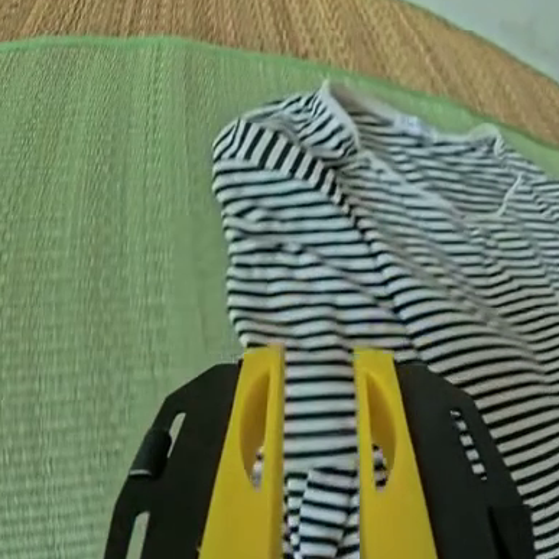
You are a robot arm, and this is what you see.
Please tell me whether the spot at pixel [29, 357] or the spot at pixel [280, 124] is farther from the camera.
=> spot at pixel [280, 124]
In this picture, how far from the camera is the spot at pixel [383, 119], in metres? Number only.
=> 0.338
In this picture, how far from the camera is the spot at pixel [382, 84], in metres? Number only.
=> 0.372
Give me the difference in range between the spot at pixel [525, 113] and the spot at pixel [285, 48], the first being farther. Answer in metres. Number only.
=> 0.147
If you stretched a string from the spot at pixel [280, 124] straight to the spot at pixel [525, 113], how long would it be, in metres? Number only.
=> 0.420
